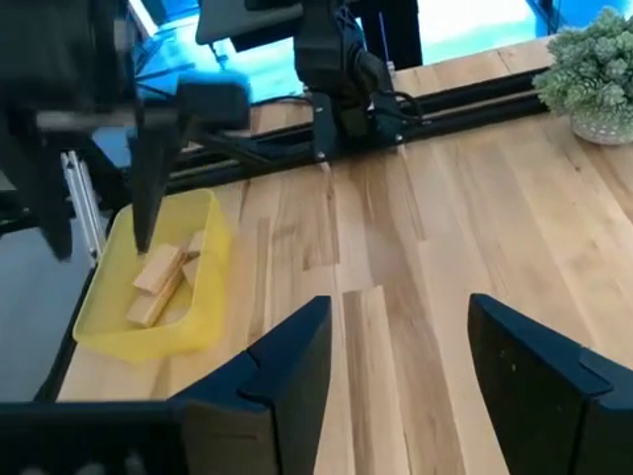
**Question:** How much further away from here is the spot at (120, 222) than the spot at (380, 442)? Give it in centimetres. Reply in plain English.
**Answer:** 18.7 cm behind.

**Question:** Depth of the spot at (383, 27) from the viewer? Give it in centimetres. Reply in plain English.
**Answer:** About 87.4 cm.

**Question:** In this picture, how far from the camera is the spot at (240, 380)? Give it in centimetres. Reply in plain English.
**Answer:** Close to 6.6 cm.

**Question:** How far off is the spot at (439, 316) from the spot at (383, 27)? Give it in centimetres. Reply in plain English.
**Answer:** They're about 69.1 cm apart.

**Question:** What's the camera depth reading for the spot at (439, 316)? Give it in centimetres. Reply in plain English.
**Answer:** Maybe 41.1 cm.

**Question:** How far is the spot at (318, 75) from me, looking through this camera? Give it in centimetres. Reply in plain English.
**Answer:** The depth is 49.8 cm.

